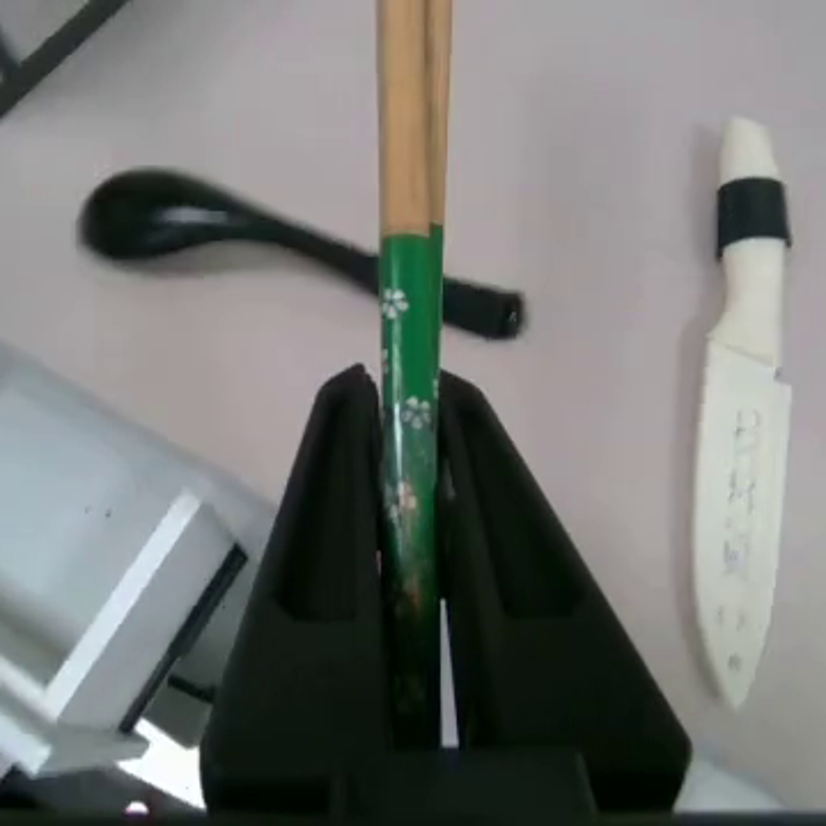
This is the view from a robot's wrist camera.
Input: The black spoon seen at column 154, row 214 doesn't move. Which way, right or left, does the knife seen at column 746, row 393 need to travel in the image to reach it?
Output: left
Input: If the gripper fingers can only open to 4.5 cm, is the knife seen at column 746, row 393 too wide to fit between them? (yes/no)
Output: no
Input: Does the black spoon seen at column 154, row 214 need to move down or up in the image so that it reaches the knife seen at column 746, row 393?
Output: down
